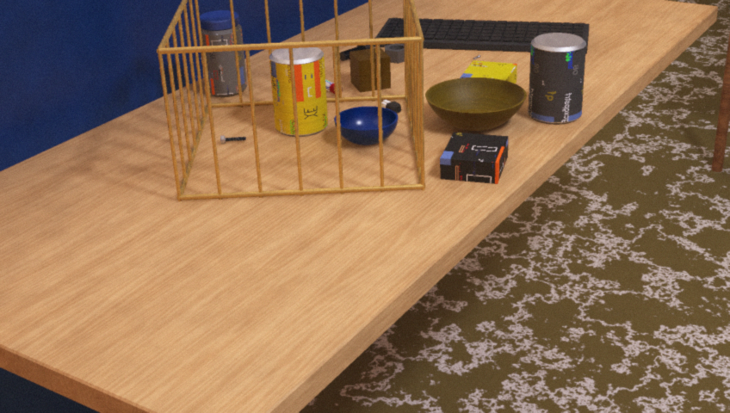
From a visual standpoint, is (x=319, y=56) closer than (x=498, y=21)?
Yes

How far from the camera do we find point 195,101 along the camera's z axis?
4.448 feet

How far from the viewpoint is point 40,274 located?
105.5cm

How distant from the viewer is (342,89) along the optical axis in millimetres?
1501

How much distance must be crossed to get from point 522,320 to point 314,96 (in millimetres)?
883

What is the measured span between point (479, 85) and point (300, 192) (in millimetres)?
370

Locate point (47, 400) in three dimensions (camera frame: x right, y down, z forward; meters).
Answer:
(-0.494, 0.302, 1.544)

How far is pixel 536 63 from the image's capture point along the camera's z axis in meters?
1.340

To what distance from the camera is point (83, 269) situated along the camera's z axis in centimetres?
106.0

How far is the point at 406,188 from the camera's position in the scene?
119.6 centimetres

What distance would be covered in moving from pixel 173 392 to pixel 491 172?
19.98 inches

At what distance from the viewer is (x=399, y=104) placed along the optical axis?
142.0cm

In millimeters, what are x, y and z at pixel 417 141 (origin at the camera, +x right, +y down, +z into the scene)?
(65, -80, 1226)

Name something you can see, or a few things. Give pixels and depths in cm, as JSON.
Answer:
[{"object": "cube", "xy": [364, 70], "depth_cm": 149.3}, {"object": "can", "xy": [305, 88], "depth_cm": 132.7}, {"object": "bowl", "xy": [475, 100], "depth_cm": 142.3}]

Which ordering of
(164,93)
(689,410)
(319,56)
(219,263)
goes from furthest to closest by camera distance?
(689,410) > (319,56) > (164,93) > (219,263)

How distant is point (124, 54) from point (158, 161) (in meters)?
0.292

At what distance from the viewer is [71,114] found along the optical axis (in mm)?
1459

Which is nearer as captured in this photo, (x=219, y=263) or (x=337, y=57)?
(x=219, y=263)
